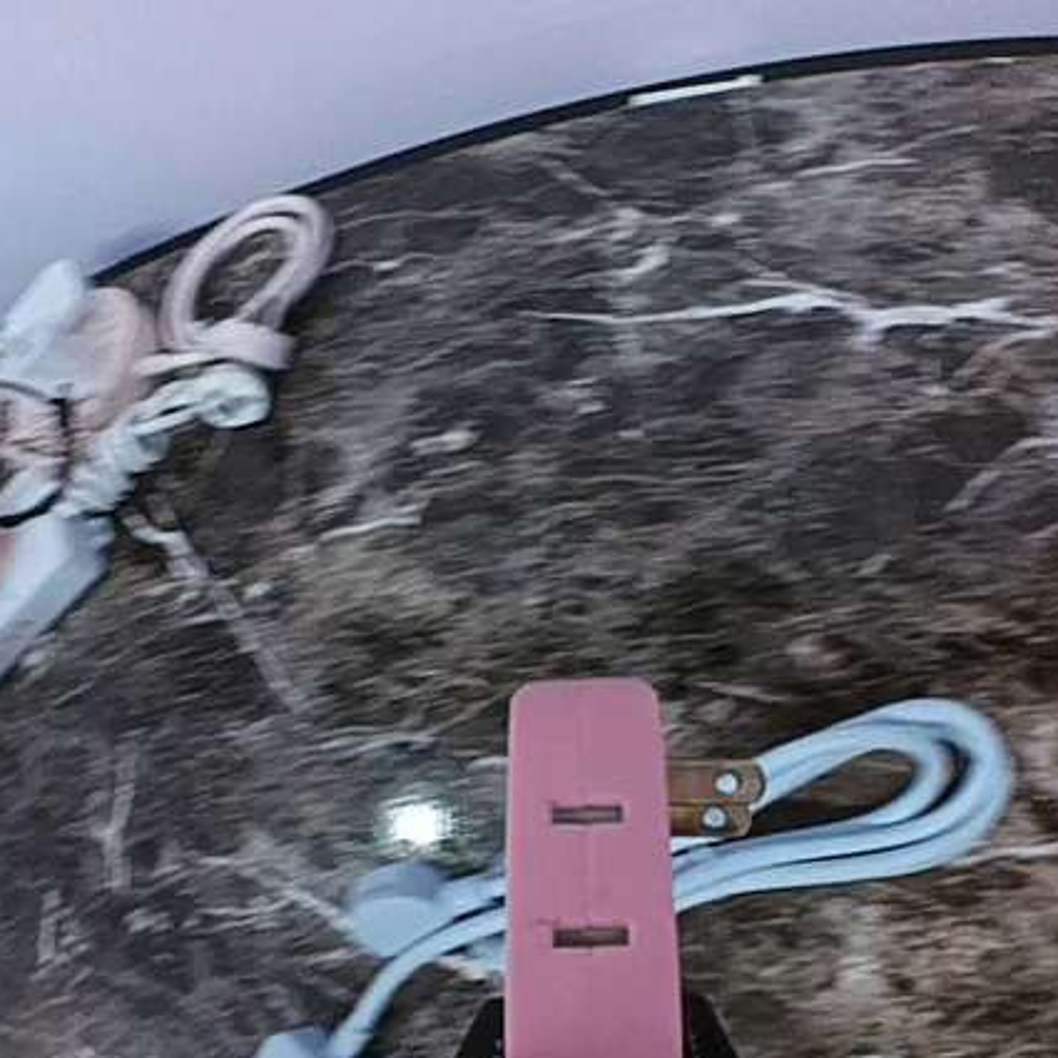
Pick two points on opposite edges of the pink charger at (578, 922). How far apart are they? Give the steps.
True size ≈ 1.7 cm
Opposite edges: (506, 922), (675, 922)
Apparent size = 675 − 506 = 169 px
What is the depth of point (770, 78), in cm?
35.0
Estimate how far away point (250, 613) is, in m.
0.349
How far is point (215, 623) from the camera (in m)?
0.354
